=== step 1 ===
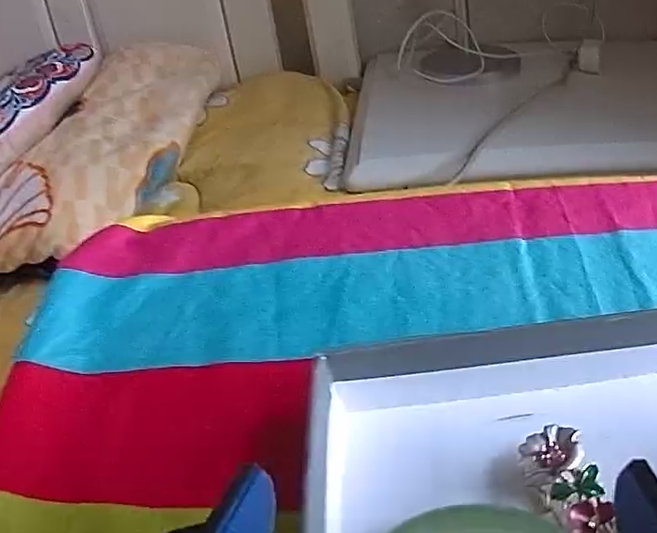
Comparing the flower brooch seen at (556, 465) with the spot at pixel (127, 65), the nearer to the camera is the flower brooch seen at (556, 465).
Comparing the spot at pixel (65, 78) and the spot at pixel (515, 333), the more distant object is the spot at pixel (65, 78).
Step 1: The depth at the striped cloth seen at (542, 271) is 24.5cm.
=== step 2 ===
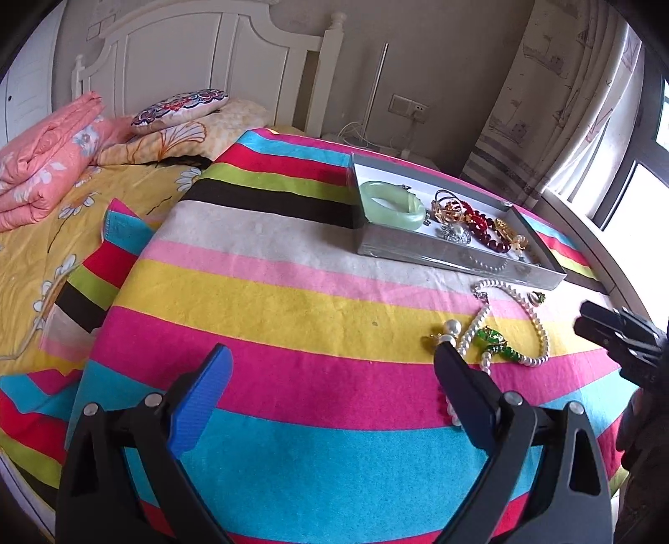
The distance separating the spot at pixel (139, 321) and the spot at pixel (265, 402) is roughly 9.6cm.
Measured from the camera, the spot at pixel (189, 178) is 57.0cm away.
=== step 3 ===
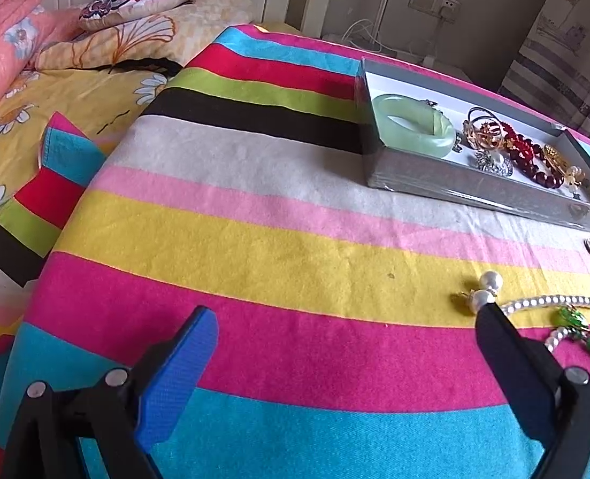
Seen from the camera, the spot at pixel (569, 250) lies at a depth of 19.7cm.
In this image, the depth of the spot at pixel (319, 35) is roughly 93.3cm.
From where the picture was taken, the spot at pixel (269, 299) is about 14.8cm away.
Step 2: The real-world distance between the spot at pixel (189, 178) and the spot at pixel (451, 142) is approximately 109.7cm.
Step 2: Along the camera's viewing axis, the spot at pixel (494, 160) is 73.7cm out.
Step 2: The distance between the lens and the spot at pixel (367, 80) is 84.1cm.
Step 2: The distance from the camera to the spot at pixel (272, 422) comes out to 11.2cm.
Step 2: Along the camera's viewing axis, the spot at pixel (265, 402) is 11.8cm out.
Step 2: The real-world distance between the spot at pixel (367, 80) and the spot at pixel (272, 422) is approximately 115.9cm.
